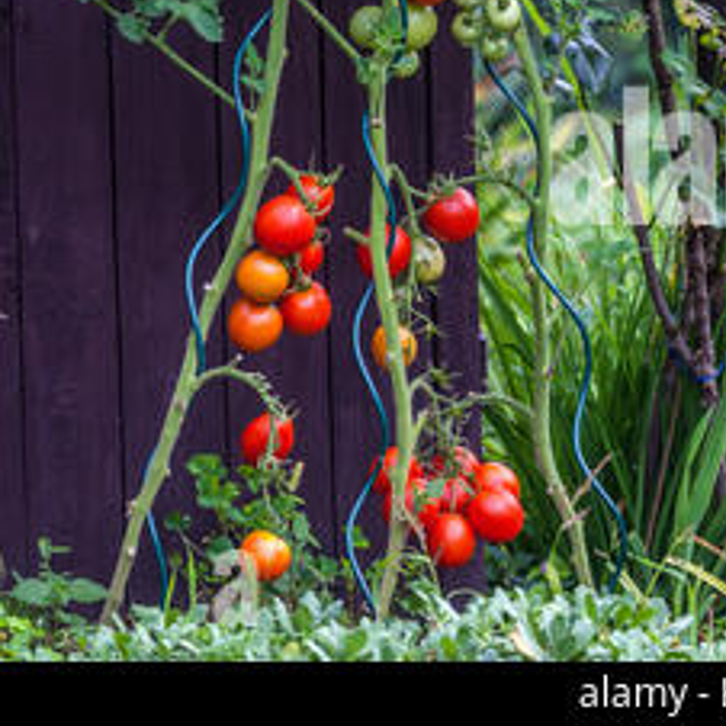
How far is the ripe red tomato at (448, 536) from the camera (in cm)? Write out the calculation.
Edge pixels: (452, 512), (452, 568)
Real size ~ 5.9 cm
Size in the image = 568 - 512 = 56 px
Focal length ~ 4810 px
Depth = focal length * real size / size in the image = 4810 * 5.9 / 56 = 506.8 cm
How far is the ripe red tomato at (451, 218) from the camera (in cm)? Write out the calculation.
Edge pixels: (422, 214), (481, 214)
Real size ~ 6.2 cm
Size in the image = 481 - 422 = 59 px
Depth = focal length * real size / size in the image = 4810 * 6.2 / 59 = 505.5 cm
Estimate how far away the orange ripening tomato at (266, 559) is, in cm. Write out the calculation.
Edge pixels: (265, 530), (265, 583)
Real size ~ 5.5 cm
Size in the image = 583 - 530 = 53 px
Depth = focal length * real size / size in the image = 4810 * 5.5 / 53 = 499.2 cm
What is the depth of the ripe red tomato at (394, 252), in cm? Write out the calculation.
Edge pixels: (357, 252), (412, 252)
Real size ~ 5.8 cm
Size in the image = 412 - 357 = 55 px
Depth = focal length * real size / size in the image = 4810 * 5.8 / 55 = 507.2 cm
